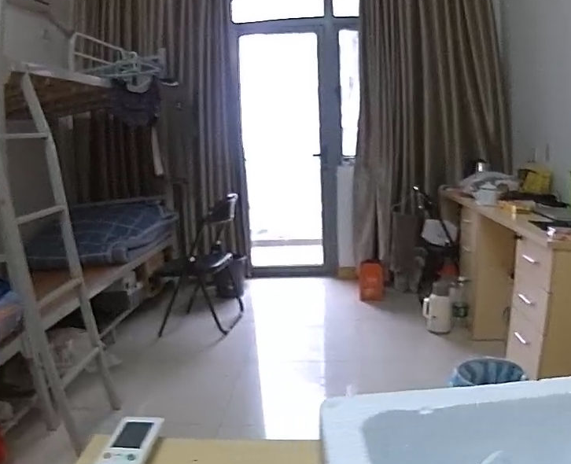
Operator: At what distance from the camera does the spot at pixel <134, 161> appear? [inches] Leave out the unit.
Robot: 141.7
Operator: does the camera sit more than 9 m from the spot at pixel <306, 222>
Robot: No.
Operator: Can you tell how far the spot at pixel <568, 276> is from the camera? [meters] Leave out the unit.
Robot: 1.424
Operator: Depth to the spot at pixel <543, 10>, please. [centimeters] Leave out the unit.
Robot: 246.0
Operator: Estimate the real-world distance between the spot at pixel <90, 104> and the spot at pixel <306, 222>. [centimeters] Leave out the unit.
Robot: 183.5
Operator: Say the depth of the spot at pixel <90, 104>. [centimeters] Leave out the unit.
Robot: 294.1
